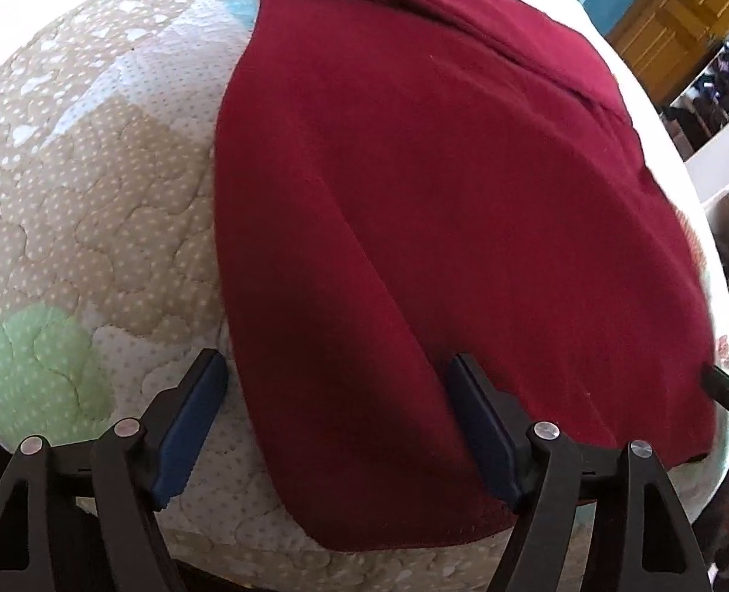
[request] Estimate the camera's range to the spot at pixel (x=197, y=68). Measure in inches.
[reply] Around 5.7 in.
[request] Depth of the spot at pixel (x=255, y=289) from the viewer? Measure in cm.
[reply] Around 11.0 cm.
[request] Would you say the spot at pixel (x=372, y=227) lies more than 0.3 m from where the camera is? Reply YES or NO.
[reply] NO.
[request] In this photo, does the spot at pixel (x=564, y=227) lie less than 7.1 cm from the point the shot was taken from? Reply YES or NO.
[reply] NO.
